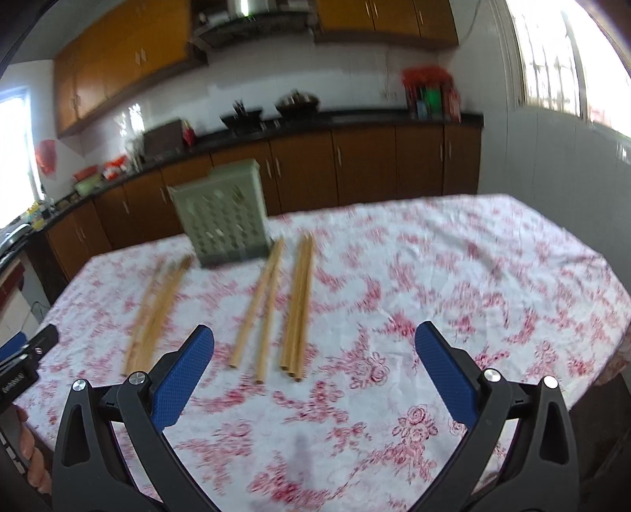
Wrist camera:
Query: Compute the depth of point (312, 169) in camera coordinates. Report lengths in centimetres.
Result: 139.8 centimetres.
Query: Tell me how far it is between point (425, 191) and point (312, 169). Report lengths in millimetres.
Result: 802 millimetres.
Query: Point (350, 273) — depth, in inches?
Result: 12.3 inches.
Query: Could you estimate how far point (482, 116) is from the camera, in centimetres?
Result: 122.9 centimetres.
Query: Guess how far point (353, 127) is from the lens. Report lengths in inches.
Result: 50.5 inches.
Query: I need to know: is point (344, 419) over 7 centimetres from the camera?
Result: Yes.
